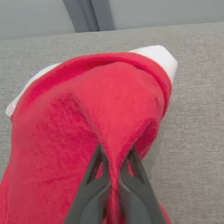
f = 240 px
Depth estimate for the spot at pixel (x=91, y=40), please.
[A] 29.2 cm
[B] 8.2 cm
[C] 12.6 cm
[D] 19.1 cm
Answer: A
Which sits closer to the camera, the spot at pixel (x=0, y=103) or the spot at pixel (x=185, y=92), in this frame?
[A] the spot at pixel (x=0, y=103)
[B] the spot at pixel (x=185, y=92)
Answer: B
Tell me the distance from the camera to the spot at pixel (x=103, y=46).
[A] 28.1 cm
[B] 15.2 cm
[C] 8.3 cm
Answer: A
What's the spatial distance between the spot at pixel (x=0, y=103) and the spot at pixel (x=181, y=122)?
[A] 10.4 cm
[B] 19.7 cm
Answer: B
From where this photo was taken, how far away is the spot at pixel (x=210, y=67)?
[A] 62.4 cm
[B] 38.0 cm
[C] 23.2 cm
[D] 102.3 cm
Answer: C
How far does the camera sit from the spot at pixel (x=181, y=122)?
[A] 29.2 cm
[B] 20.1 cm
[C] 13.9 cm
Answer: B
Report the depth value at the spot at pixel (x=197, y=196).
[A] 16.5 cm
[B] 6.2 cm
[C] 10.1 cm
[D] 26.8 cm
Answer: A
